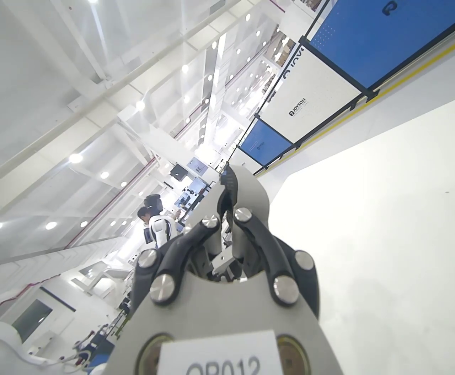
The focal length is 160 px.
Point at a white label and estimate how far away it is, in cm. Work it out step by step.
Position in the image: (242, 353)
Edges: (160, 352), (278, 352)
Span in pixels = 278 - 160 = 118 px
Real span: about 3.3 cm
Depth = focal length * real span / span in pixels = 160 * 3.3 / 118 = 4.5 cm
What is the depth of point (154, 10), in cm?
374.3
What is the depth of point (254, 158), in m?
4.18
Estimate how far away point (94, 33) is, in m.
3.09
